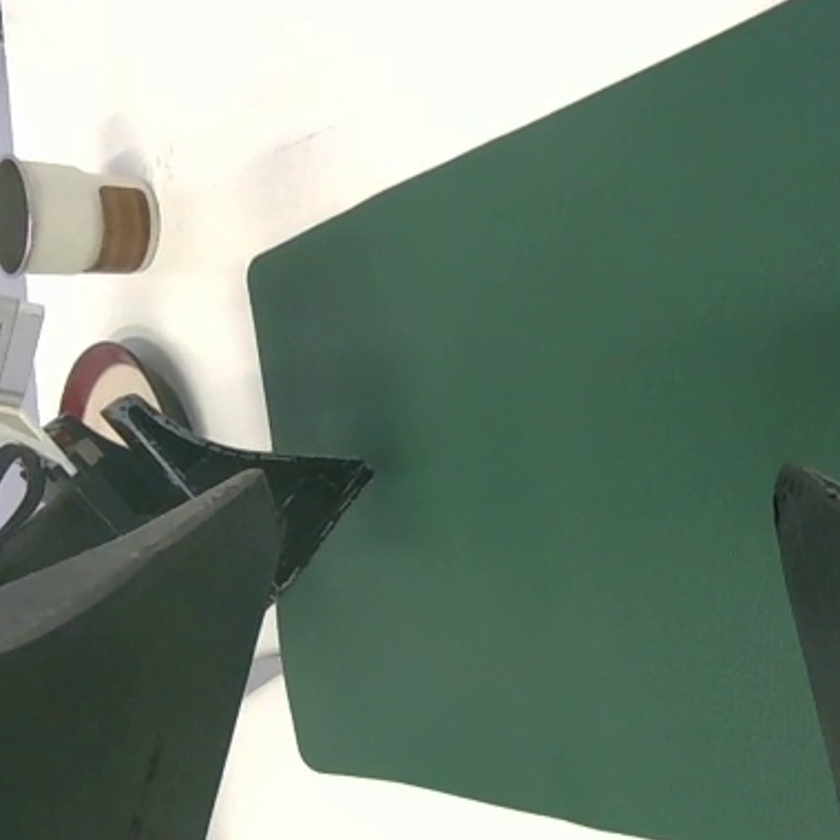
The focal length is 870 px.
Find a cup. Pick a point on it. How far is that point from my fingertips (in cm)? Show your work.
Where the fingertips would meet: at (527, 487), depth ≈ 14.9 cm
Cup: at (58, 219), depth ≈ 52.8 cm
Forward = object depth - fingertip depth = 52.8 - 14.9 = 37.9 cm
Right of the fingertips ≈ -29.3 cm
Down from the fingertips ≈ -12.0 cm
Distance = √(forward² + right² + down²) = √(37.9² + (-29.3)² + (-12.0)²) = 49.4 cm
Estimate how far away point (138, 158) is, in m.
0.597
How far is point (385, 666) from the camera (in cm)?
44.6
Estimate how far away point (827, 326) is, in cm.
28.2
